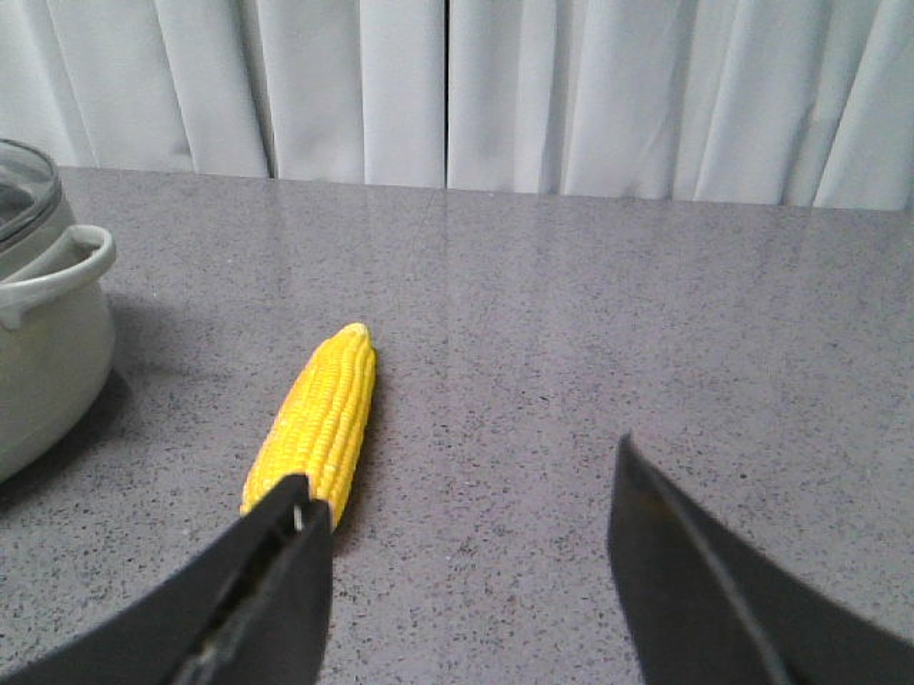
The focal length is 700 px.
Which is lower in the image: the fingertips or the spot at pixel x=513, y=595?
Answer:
The spot at pixel x=513, y=595
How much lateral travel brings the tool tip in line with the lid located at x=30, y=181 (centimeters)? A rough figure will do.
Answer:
Left: 26 cm
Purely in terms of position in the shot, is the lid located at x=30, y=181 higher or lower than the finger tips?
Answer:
Higher
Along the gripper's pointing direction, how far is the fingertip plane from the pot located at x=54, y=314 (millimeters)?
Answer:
254 mm
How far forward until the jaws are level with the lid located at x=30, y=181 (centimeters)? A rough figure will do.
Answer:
33 cm
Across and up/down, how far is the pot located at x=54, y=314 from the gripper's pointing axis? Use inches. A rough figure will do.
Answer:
Left: 8 in and down: 2 in
